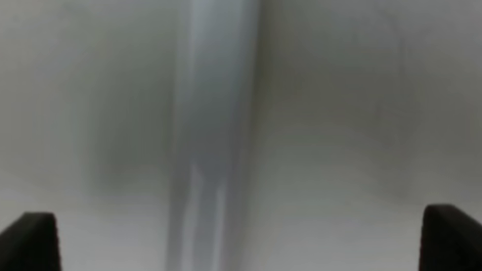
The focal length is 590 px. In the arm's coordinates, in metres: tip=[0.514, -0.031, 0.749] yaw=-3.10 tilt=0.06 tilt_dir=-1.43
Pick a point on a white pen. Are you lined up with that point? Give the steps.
White pen: at (214, 96)
Going straight down, the gripper lands at: (239, 188)
Gap right in the image ≈ -0.006 m
Gap up in the image ≈ 0.022 m
Image right, in the arm's axes = (cos(yaw), sin(yaw)) = (cos(-3.10), sin(-3.10)) = (-0.999, -0.042)
Image up, in the arm's axes = (-sin(yaw), cos(yaw)) = (0.042, -0.999)
Move = gap right × image right + gap up × image up = -0.006 × (-0.999, -0.042) + 0.022 × (0.042, -0.999) = (0.007, -0.022) m
New position = tip + move = (0.514, -0.031) + (0.007, -0.022) = (0.521, -0.053) m
Distance to move = √(0.007² + (-0.022)²) = 0.023 m
Lined up (within 0.02 m)? 0.023 ≥ 0.02, so no
